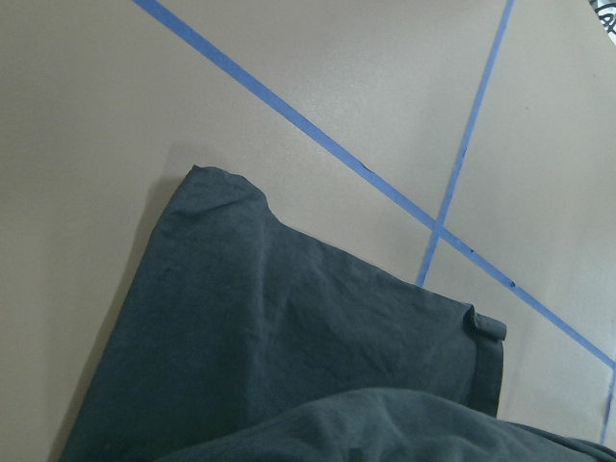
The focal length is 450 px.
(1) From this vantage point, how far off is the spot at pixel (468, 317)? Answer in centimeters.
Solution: About 41.0 centimeters from the camera.
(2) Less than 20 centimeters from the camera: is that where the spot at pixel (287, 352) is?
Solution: no
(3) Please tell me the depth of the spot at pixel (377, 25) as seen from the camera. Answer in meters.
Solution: Estimated at 0.365 meters.
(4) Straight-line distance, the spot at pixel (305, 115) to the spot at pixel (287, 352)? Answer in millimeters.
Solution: 168 millimeters
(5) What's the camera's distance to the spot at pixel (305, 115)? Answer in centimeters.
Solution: 32.3 centimeters or so.
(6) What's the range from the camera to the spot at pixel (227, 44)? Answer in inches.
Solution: Close to 11.5 inches.
